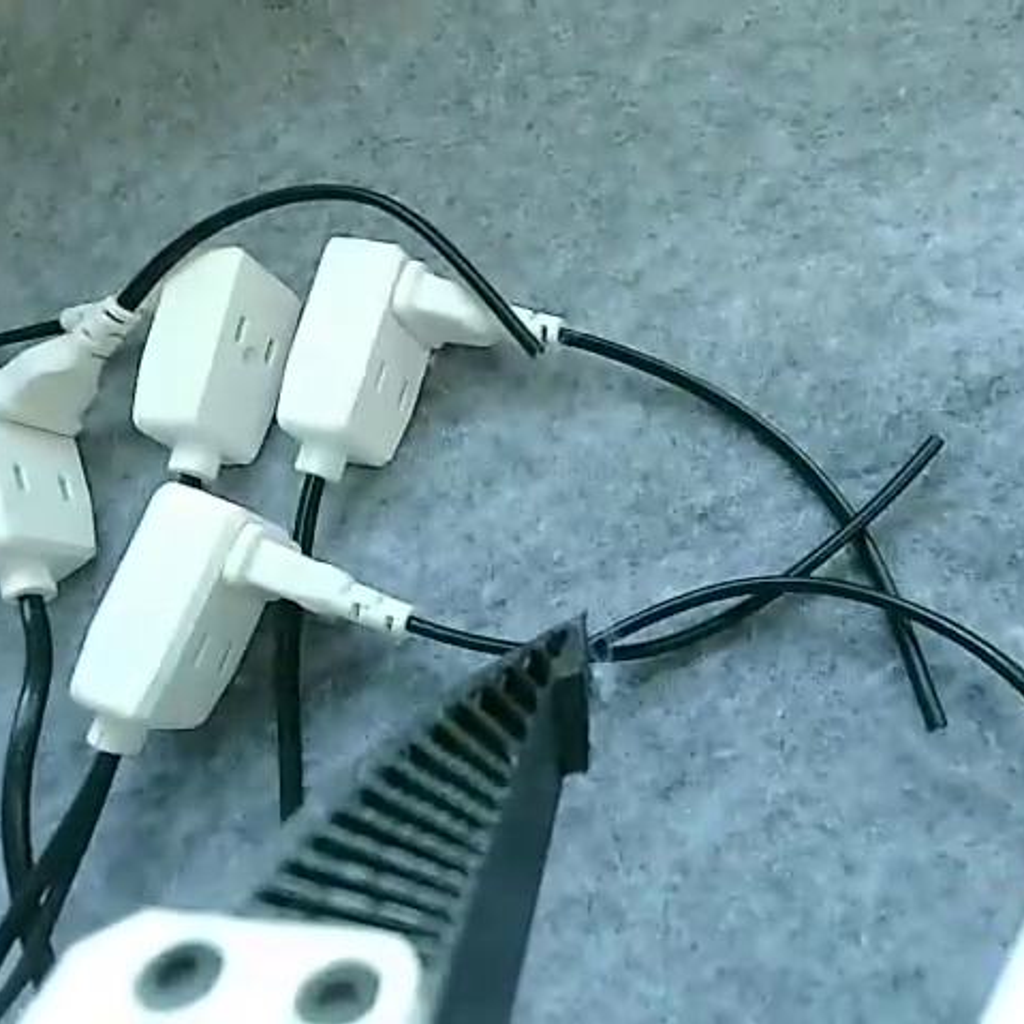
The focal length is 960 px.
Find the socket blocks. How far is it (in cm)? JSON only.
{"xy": [210, 355], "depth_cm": 21.6}
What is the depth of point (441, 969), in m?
0.077
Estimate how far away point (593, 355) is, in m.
0.215
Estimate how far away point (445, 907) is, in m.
0.083
